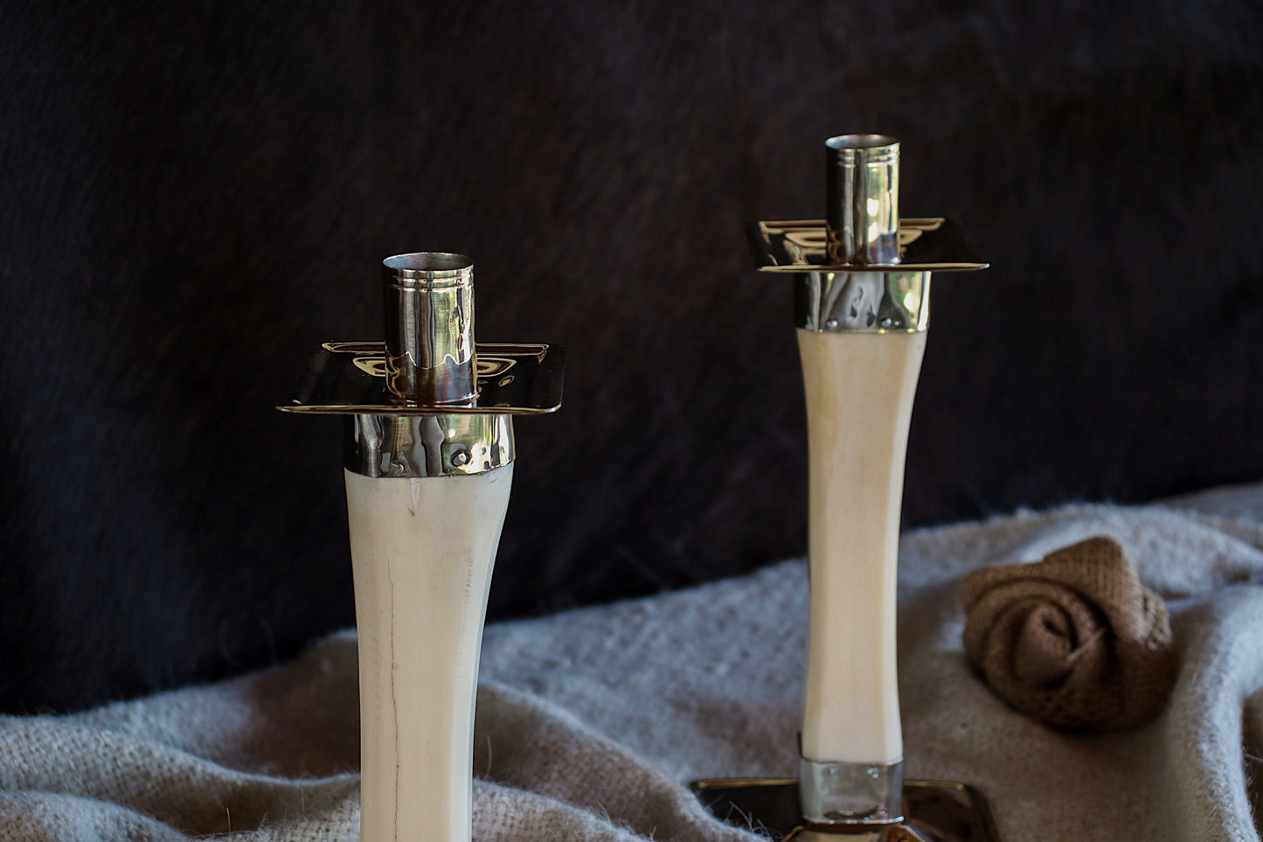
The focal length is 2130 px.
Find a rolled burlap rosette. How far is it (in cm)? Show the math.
Position in the image: (1072, 638)
Edges: (961, 590), (1174, 682)
Apparent span = sqrt((1174 - 961)^2 + (682 - 590)^2) = 232 px
Actual span ≈ 7.9 cm
Distance = focal length * actual span / apparent span = 2130 * 7.9 / 232 = 72.5 cm
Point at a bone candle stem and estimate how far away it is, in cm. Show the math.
Position in the image: (855, 538)
Edges: (848, 761), (859, 333)
Apparent span = sqrt((859 - 848)^2 + (761 - 333)^2) = 428 px
Actual span ≈ 12.6 cm
Distance = focal length * actual span / apparent span = 2130 * 12.6 / 428 = 62.7 cm
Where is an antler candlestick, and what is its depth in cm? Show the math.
Position in the image: (855, 504)
Edges: (850, 832), (865, 134)
Apparent span = sqrt((865 - 850)^2 + (832 - 134)^2) = 698 px
Actual span ≈ 20.5 cm
Distance = focal length * actual span / apparent span = 2130 * 20.5 / 698 = 62.6 cm
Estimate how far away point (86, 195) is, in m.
0.696
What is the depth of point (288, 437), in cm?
76.3
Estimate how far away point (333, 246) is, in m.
0.751
